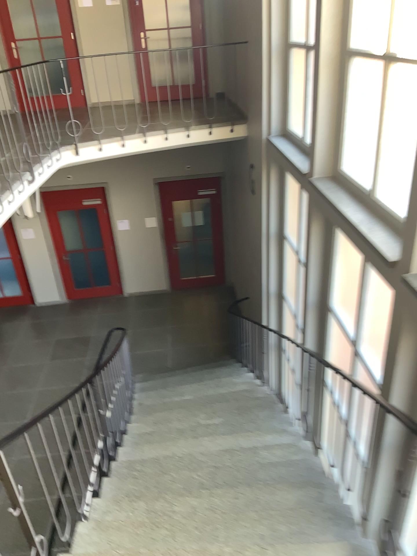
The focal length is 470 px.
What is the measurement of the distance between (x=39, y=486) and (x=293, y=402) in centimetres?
283

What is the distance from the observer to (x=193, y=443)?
403 centimetres

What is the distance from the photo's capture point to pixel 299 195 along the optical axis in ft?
13.9

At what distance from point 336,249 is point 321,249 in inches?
9.0

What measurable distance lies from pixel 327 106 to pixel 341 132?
23 centimetres

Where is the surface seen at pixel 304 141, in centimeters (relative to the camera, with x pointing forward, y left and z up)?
(447, -91, 129)

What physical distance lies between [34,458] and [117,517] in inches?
36.3

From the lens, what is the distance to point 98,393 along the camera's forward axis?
3.40m

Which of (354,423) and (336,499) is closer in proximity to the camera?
(354,423)

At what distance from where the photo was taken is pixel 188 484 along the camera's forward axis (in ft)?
10.6

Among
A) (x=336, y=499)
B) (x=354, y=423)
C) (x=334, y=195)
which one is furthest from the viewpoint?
(x=334, y=195)

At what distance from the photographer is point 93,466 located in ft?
10.3

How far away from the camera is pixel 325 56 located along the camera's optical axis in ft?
10.9

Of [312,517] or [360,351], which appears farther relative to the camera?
[360,351]

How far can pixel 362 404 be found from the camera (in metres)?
2.58

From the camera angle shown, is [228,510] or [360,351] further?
[360,351]

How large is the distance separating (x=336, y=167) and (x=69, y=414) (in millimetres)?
2614

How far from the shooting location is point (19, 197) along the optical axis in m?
4.20

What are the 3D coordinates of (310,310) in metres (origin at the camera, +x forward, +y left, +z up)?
(4.37, -0.95, -0.32)

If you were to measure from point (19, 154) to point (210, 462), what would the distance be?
3.15m

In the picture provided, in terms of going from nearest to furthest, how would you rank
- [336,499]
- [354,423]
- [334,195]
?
1. [354,423]
2. [336,499]
3. [334,195]

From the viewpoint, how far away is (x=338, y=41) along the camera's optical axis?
3240 millimetres

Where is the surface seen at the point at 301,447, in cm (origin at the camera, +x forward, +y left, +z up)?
(372, -74, -136)
